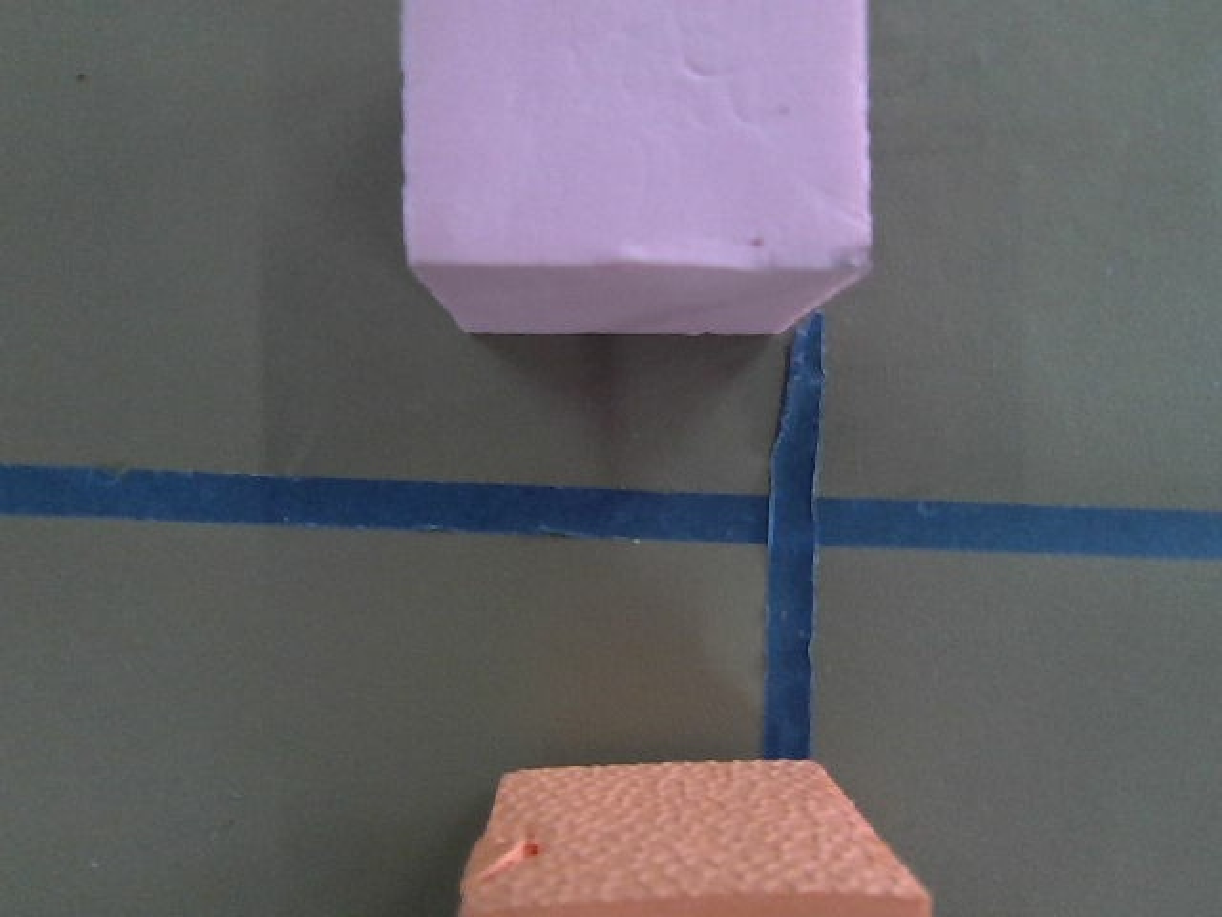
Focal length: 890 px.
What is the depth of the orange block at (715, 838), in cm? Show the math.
Physical size ≈ 5.9 cm
Edge pixels: (480, 838), (881, 838)
Size in the image = 881 - 480 = 401 px
Distance from the camera = focal length × physical size / size in the image = 890 × 5.9 / 401 = 13.1 cm
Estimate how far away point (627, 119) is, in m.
0.12
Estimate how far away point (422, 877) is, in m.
0.17
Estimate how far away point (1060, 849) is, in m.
0.18
